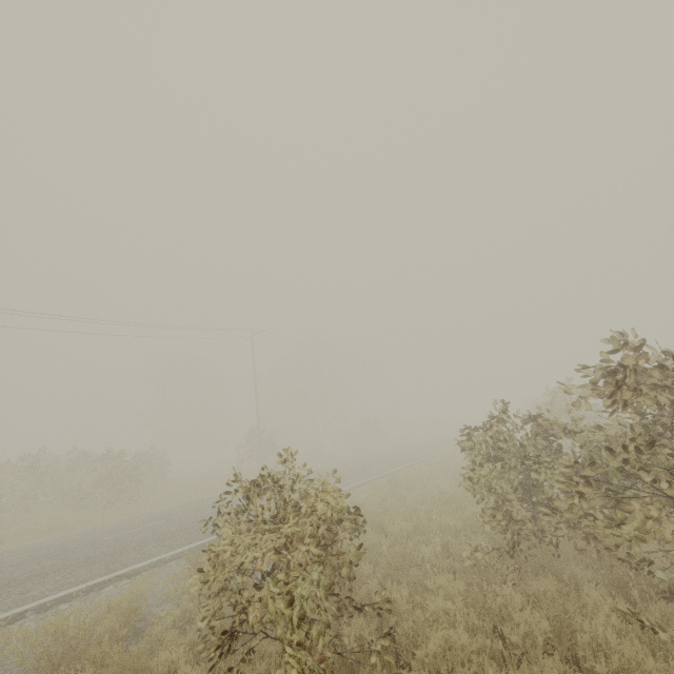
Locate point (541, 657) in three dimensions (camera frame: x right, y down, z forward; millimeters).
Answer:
(2321, 3633, 3818)

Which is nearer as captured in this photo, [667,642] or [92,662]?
[667,642]

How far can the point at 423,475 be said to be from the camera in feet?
49.6

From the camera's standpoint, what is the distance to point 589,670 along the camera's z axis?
3.75 m

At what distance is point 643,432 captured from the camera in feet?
15.3

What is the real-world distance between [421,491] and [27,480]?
21.0 meters

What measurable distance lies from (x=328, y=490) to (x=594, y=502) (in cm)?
340

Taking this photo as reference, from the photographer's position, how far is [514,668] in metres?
3.75

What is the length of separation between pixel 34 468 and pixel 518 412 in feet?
81.0

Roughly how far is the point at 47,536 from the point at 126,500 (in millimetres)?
5425

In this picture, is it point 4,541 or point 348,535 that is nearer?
point 348,535

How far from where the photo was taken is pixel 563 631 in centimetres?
425

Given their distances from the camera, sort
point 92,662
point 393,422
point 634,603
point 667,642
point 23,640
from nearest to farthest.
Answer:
point 667,642, point 92,662, point 634,603, point 23,640, point 393,422

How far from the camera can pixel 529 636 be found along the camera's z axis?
4.14 m

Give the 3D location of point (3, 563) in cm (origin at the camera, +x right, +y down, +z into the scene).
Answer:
(-931, 634, 941)

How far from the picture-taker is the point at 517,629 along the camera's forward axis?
14.1ft

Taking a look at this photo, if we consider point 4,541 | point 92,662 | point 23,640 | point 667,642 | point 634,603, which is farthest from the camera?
point 4,541

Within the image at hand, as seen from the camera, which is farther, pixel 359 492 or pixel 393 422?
pixel 393 422

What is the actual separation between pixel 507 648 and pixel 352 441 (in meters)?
35.0

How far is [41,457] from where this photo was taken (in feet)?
64.8
